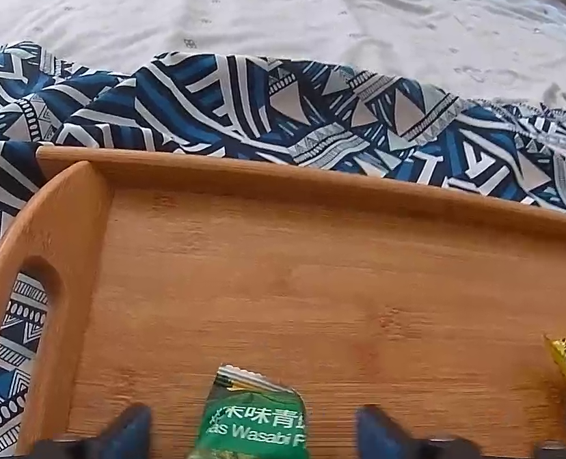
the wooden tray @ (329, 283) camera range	22.6 centimetres
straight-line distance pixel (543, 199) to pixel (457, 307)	17.5 centimetres
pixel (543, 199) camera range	35.0 centimetres
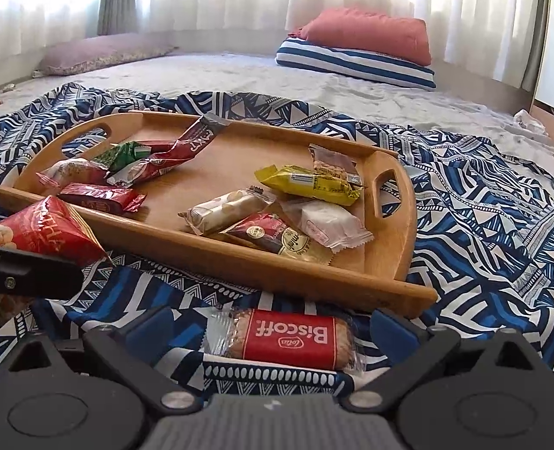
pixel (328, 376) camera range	13.5 centimetres
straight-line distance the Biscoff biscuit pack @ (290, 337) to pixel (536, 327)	16.0 centimetres
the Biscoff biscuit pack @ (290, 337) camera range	15.6 centimetres
